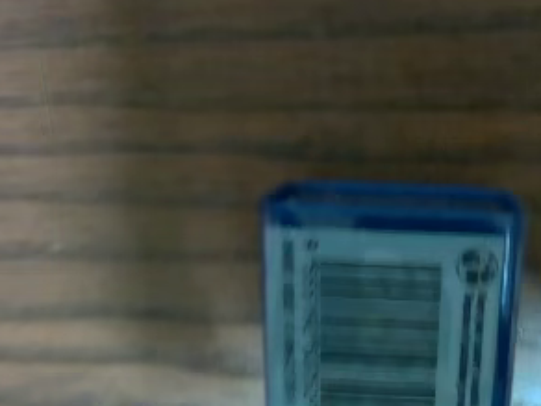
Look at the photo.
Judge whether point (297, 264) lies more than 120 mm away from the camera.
No.

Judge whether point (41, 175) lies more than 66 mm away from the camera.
Yes.

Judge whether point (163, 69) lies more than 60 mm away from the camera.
Yes.

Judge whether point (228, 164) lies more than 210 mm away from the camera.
No.

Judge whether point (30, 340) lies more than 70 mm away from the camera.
Yes.

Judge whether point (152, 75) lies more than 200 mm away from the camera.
No.

